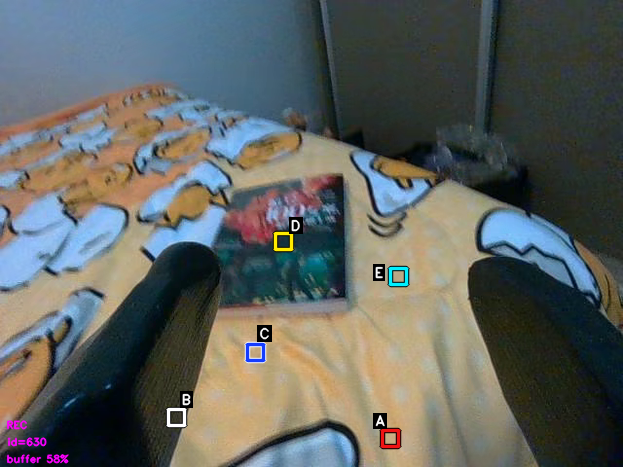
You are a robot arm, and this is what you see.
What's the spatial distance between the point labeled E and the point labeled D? 11.9cm
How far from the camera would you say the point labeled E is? 34.5cm
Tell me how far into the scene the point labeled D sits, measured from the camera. 39.4cm
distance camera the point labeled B 7.6cm
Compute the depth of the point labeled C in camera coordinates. 30.0cm
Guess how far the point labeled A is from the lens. 25.7cm
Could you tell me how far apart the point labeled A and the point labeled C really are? 11.3cm
